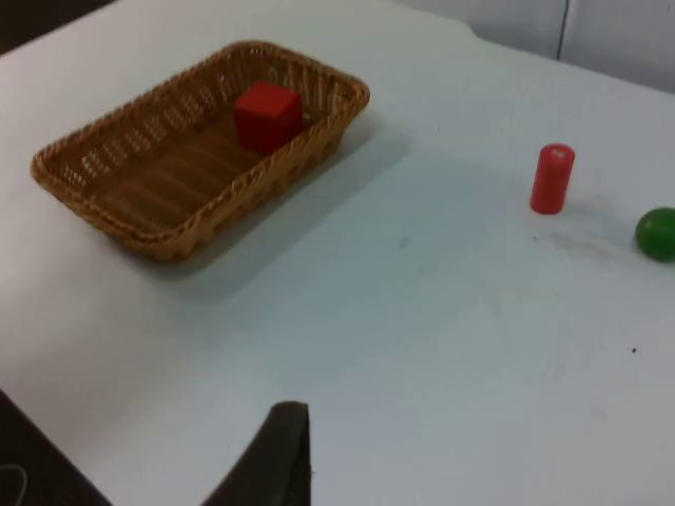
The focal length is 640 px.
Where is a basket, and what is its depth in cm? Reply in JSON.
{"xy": [265, 174], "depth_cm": 56.8}
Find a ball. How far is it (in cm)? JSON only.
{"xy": [659, 233], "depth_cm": 51.6}
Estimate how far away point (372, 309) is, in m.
0.522
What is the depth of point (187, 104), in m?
0.681
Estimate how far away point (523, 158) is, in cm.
64.3
